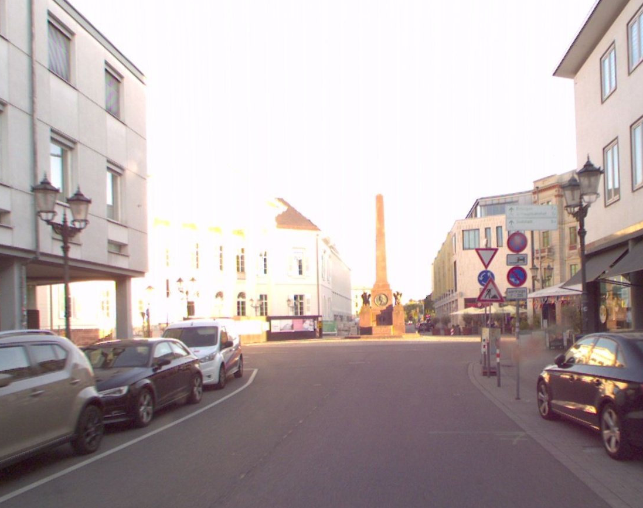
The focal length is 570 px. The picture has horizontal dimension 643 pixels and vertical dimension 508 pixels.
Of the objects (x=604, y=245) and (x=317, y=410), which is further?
(x=604, y=245)

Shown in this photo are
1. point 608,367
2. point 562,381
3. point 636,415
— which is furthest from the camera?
point 562,381

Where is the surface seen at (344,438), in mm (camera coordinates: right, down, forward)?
(331, 2425, 7337)

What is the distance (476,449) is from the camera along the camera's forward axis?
21.1 ft

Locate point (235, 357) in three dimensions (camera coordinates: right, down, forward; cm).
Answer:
(-239, 299, 1663)

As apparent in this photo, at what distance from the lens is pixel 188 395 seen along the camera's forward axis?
37.5 ft

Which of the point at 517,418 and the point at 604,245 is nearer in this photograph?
the point at 517,418

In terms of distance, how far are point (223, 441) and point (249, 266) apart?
56.2 meters

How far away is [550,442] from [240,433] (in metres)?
4.27

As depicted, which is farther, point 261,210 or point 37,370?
point 261,210

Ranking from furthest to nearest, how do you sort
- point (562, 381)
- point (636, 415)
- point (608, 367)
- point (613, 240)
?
point (613, 240)
point (562, 381)
point (608, 367)
point (636, 415)

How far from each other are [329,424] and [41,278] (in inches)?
659

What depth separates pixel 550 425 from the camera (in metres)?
7.71

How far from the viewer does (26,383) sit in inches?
251

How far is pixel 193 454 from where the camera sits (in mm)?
6874

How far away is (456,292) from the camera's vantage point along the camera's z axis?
70.3m

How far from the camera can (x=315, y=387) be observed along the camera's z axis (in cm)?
1350

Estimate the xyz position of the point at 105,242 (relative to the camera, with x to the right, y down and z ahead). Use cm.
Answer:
(-729, -28, 2083)

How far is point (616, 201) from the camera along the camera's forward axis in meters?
17.7

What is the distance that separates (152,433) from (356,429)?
10.1 ft

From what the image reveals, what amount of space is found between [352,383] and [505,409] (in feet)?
17.8

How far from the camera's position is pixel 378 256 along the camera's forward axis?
4611 centimetres

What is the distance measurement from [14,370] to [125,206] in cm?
1652
